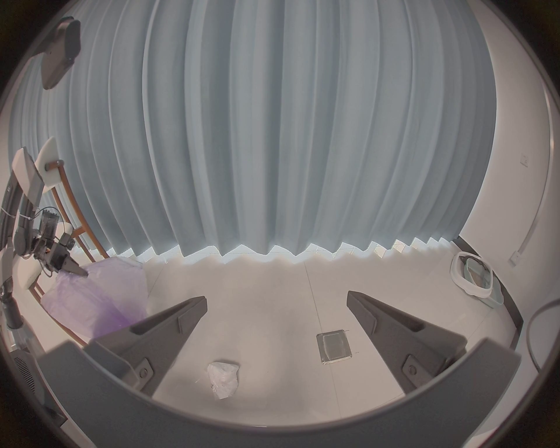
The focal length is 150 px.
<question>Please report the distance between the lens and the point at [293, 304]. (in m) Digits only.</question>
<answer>0.578</answer>
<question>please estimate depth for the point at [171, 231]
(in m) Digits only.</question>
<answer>0.746</answer>
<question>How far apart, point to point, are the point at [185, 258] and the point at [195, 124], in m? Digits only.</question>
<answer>0.681</answer>
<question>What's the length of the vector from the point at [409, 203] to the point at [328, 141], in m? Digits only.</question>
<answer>0.532</answer>
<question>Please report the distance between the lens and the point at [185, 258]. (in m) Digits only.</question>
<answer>0.767</answer>
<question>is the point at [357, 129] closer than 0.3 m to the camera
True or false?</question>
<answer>false</answer>
